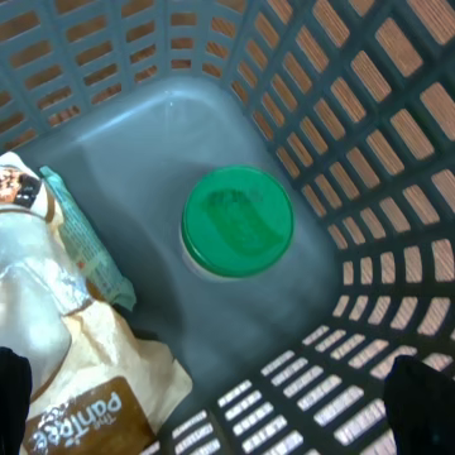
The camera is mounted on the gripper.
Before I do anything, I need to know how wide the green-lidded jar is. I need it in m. 0.065 m
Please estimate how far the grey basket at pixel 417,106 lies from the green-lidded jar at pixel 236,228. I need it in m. 0.110 m
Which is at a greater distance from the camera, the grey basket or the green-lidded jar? The green-lidded jar
